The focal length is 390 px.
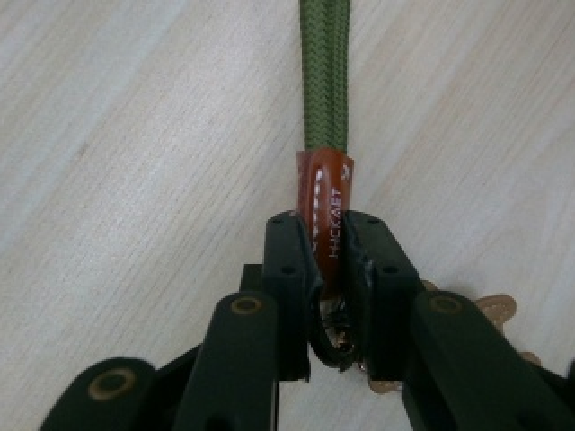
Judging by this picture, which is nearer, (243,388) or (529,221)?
(243,388)

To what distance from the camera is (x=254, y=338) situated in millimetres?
63

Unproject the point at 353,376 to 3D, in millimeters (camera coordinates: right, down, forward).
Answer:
(20, 50, 120)

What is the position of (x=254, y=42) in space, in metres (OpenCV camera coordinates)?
(-0.010, -0.053, 0.119)

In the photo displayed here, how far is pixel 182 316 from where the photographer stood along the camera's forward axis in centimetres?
11.6

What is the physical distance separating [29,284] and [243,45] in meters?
0.10

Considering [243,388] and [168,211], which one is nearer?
[243,388]

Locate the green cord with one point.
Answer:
(326,72)

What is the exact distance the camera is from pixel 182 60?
117 mm

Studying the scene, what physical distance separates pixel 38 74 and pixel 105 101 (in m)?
0.02

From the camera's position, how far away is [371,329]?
78 millimetres

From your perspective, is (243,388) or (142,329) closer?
(243,388)

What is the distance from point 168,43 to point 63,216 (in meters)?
0.06

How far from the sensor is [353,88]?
122mm

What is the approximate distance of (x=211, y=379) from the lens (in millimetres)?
54

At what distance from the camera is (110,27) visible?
116mm

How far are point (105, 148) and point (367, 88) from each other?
0.08 metres

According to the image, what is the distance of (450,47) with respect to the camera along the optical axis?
0.410 ft
